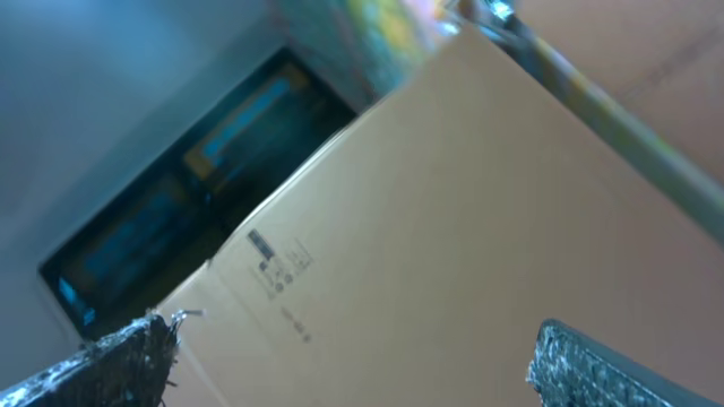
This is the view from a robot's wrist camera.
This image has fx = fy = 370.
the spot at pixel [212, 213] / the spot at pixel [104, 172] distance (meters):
0.85
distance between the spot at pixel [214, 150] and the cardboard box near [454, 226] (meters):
2.68
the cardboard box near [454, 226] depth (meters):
0.65
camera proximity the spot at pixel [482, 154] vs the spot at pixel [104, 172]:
spot at pixel [482, 154]
